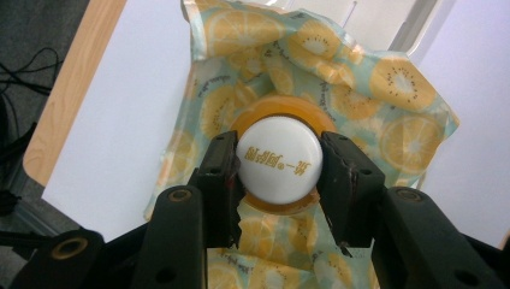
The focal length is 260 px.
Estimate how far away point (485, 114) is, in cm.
25.4
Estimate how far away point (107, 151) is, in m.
0.34
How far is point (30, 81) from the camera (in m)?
1.11
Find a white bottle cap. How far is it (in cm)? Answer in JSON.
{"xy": [278, 153], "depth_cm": 9.4}
